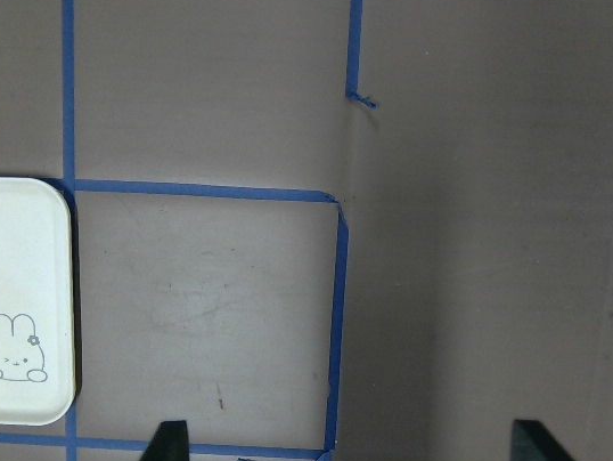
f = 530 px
**depth of the spot at <425, 88>**
45 cm, roughly.

**Estimate depth: the spot at <234, 234>.**
47 cm or so.

**The spot at <333, 242> is how far from the camera?**
I'd say 47 cm.

**From this vantage point, how far off is the spot at <67, 15>?**
Estimated at 45 cm.

**For the log: distance between the spot at <248, 275> and the spot at <333, 242>?**
approx 8 cm

**The spot at <119, 283> is how far from the camera?**
Somewhere near 47 cm.

**What's the distance from my viewpoint to the spot at <248, 275>?**
47 cm from the camera.

